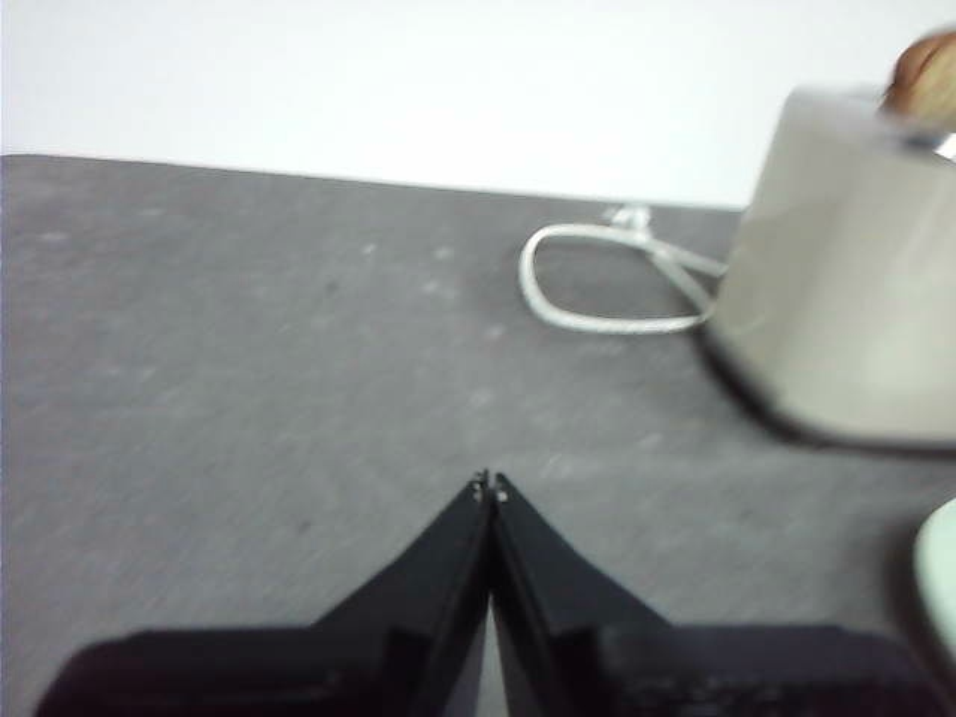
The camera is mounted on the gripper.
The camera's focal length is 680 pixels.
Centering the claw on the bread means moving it 9.8 inches right and 3.1 inches up.
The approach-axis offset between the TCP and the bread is 12.4 inches.
